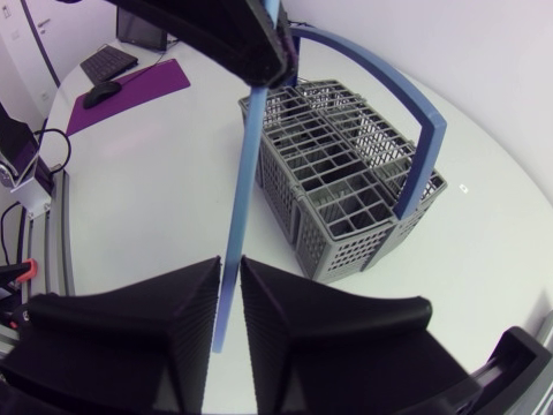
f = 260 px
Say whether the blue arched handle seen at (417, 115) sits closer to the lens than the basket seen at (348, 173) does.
Yes.

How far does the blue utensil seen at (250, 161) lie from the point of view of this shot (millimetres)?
About 90 mm.

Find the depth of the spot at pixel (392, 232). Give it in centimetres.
About 21.2 cm.

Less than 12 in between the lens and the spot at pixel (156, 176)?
No.

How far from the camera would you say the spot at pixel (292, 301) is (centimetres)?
About 5.7 cm.

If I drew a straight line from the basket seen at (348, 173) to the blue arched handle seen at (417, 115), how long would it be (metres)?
About 0.100 m.

